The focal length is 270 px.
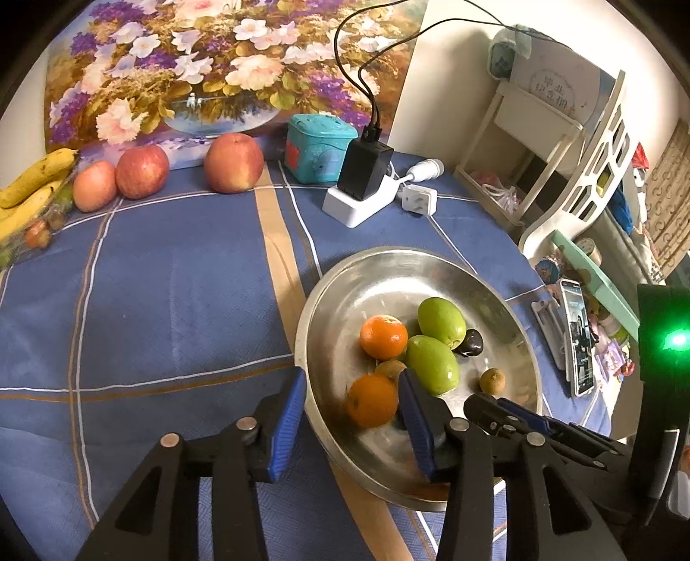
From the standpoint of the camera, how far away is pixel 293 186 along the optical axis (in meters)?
0.32

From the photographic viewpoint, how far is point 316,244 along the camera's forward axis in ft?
0.85

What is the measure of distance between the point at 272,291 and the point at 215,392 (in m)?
0.10

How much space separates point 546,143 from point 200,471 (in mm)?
635

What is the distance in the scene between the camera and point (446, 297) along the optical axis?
26.8 cm

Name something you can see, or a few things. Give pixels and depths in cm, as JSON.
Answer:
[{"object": "teal box", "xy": [319, 144], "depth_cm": 28.4}, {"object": "charger", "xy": [365, 181], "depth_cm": 26.5}, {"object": "orange", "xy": [371, 398], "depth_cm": 15.6}]

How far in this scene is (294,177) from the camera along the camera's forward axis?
1.102ft

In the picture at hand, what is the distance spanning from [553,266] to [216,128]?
597 mm

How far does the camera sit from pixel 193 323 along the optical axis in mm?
182

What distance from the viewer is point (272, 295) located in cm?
21.5

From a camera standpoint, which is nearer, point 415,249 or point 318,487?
point 318,487

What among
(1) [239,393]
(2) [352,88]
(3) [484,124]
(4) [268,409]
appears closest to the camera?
(4) [268,409]

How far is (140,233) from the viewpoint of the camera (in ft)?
0.69

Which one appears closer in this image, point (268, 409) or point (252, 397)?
point (268, 409)

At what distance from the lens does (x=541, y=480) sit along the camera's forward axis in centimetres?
4.6

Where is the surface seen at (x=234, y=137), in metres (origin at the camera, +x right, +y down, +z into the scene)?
(-0.135, -0.196, 0.247)

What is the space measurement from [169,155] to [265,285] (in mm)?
276

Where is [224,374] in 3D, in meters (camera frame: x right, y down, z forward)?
(-0.089, 0.051, 0.170)
